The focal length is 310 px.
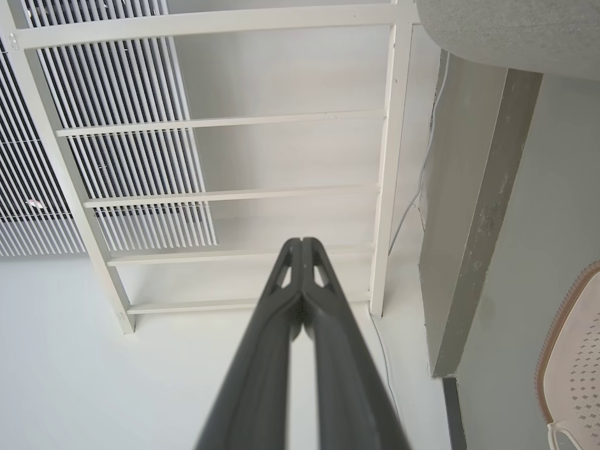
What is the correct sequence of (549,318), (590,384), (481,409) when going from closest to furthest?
(590,384) → (549,318) → (481,409)

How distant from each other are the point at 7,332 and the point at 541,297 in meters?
1.581

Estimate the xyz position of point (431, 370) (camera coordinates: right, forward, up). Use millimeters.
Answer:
(421, 1002, -462)

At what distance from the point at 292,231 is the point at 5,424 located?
1.140 m

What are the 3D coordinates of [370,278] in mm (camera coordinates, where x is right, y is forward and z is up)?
(229, 1017, -171)

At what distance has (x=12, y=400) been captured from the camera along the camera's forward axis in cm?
97.1

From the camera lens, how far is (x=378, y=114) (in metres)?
0.747

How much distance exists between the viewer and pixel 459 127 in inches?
30.25

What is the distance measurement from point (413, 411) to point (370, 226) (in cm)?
60.8

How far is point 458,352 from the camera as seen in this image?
0.952 m

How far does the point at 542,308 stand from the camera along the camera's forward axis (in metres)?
0.621

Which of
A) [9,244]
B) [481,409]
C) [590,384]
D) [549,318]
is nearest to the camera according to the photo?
[590,384]

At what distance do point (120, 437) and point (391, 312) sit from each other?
37.28 inches

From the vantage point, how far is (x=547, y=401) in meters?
0.443

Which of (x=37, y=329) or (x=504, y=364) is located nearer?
(x=504, y=364)

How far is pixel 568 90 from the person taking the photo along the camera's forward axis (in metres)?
0.524

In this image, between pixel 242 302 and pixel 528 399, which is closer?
pixel 528 399

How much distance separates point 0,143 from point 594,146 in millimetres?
1446

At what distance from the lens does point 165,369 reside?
3.298ft

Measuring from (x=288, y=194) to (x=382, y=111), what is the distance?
30.8cm

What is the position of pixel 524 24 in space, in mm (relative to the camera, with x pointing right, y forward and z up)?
(154, 208, 137)

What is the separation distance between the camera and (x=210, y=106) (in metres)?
0.952
